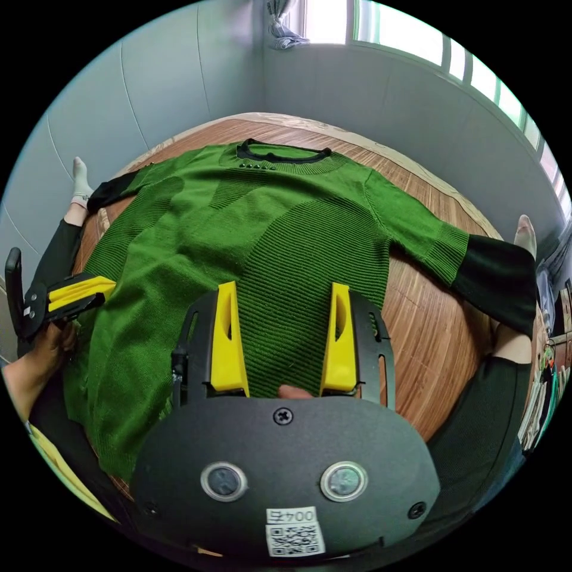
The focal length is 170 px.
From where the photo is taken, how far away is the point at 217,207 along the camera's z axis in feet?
0.82

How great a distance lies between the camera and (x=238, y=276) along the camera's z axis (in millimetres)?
197

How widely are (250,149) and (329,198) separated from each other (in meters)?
0.31

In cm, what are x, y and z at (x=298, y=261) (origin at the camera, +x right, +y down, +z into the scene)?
(1.3, -3.7, 20.8)

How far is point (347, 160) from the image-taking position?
0.33m

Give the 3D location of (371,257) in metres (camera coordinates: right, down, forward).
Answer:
(0.118, -0.048, 0.217)

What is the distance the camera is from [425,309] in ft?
0.63

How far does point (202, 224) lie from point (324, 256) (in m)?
0.19

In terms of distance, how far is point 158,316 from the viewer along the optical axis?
169mm

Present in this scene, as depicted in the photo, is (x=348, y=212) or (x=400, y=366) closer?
(x=400, y=366)

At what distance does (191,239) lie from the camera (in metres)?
0.22

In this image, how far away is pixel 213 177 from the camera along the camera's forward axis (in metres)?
0.30

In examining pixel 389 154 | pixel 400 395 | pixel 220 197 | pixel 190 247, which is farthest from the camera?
pixel 389 154

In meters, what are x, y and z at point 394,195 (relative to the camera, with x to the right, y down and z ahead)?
(0.234, -0.211, 0.289)

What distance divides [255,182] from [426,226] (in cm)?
35.4

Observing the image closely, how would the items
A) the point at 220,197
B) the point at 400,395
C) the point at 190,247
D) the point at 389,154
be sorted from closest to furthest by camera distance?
the point at 400,395, the point at 190,247, the point at 220,197, the point at 389,154

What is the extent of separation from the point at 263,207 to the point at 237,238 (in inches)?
2.95

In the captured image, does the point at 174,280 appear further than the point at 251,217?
No

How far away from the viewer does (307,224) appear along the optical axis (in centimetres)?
23.6

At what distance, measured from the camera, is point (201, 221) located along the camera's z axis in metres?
0.24

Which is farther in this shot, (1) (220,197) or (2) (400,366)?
(1) (220,197)

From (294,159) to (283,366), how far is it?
0.43 m

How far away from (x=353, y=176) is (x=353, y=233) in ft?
0.59
